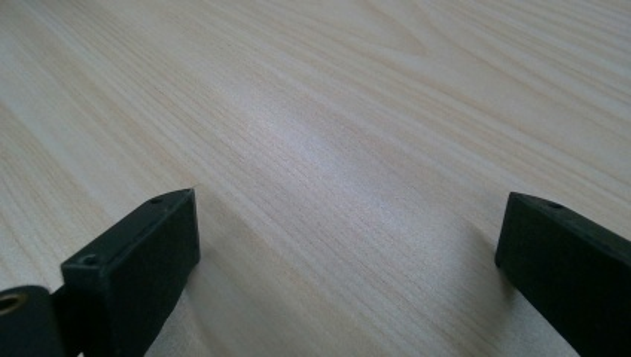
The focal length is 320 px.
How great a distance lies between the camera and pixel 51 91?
13.1cm

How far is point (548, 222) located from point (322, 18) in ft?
0.416

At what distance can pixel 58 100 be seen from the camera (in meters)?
0.129

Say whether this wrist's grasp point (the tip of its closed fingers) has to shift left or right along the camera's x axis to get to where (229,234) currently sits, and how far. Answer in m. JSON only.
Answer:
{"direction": "left", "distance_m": 0.036}

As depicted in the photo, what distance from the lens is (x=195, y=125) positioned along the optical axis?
0.122 m

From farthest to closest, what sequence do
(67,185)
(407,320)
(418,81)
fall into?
(418,81) → (67,185) → (407,320)

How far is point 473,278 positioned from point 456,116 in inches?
2.40

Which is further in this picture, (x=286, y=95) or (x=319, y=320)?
(x=286, y=95)

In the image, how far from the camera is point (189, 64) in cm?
13.7

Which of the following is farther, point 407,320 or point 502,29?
point 502,29

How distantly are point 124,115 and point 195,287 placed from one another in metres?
0.075

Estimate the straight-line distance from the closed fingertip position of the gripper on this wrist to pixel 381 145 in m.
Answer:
0.025

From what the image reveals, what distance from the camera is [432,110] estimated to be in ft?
0.411

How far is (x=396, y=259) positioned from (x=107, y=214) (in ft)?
0.308

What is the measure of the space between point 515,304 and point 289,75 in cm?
11.3

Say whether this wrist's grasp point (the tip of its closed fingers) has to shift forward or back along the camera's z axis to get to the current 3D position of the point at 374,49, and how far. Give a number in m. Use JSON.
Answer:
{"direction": "forward", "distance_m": 0.029}

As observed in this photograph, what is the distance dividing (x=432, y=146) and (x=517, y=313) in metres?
0.058

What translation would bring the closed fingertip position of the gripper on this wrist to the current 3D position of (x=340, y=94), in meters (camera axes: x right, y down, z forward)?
(0.001, -0.040, 0.017)

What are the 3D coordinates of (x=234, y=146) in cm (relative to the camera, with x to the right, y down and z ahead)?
(-2.9, -1.2, 11.8)

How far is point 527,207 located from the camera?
7.4cm

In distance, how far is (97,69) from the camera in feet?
0.448

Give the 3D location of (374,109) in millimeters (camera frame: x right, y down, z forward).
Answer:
(23, -27, 126)

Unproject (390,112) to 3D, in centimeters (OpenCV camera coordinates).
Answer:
(2.9, -2.6, 12.5)

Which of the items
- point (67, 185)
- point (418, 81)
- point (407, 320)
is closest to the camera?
point (407, 320)

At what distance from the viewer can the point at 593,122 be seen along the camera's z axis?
0.123 metres

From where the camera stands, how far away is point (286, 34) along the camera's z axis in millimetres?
146
